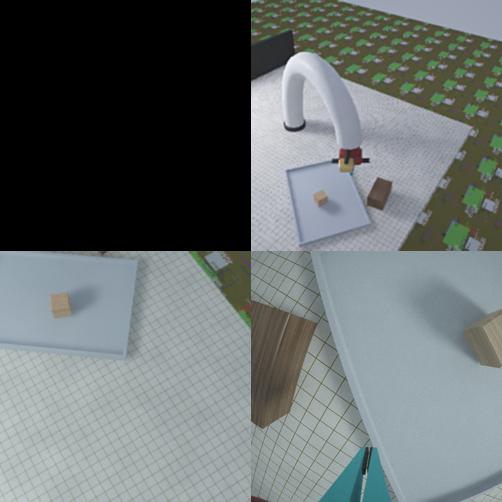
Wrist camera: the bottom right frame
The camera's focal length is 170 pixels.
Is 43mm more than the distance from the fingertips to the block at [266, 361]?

No

